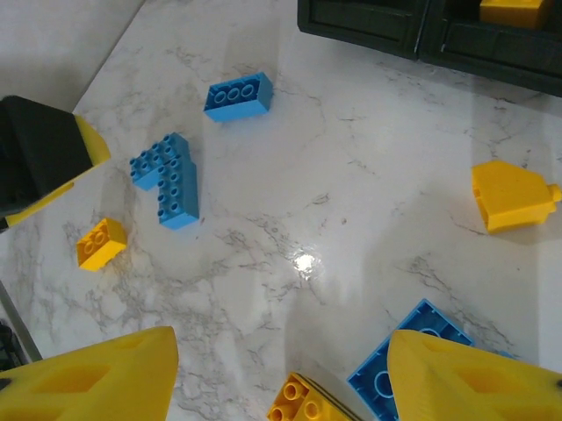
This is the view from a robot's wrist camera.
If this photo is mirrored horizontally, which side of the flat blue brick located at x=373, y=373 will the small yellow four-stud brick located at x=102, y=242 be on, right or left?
right
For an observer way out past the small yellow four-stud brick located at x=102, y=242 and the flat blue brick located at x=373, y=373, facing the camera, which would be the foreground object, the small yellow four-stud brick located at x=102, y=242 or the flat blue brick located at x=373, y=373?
the small yellow four-stud brick
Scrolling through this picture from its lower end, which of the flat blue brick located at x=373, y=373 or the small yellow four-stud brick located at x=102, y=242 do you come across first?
the flat blue brick
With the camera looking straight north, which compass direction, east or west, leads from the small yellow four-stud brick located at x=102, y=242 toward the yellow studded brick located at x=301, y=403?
east
